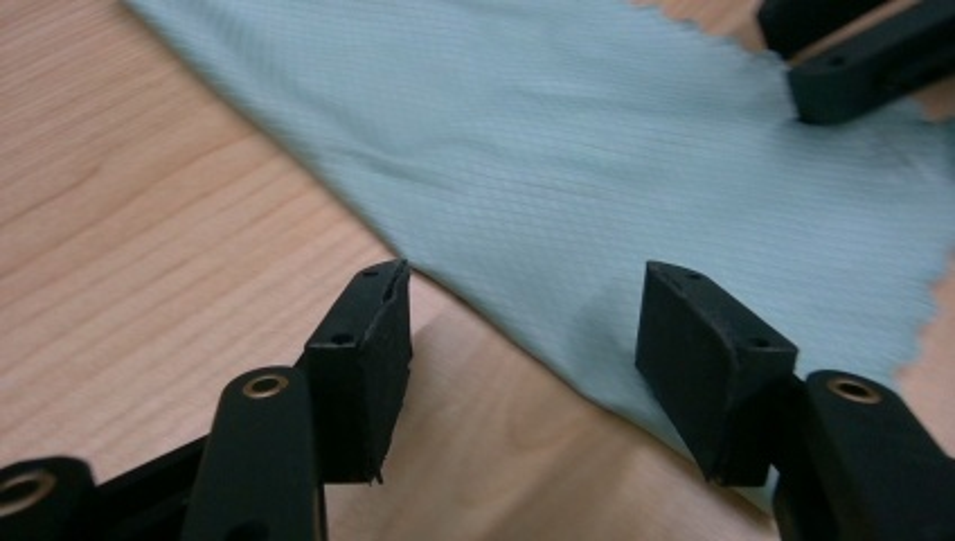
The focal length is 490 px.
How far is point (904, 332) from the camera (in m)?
0.115
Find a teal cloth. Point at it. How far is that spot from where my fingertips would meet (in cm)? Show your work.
Where the fingertips would meet: pixel (519, 303), depth ≈ 11.4 cm
Teal cloth: pixel (555, 140), depth ≈ 14.0 cm
Forward = object depth - fingertip depth = 14.0 - 11.4 = 2.6 cm
Right of the fingertips ≈ 1.3 cm
Down from the fingertips ≈ -4.5 cm
Distance = sqrt(forward^2 + right^2 + down^2) = sqrt(2.6^2 + 1.3^2 + (-4.5)^2) = 5.4 cm
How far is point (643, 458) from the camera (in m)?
0.100
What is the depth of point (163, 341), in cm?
11.0
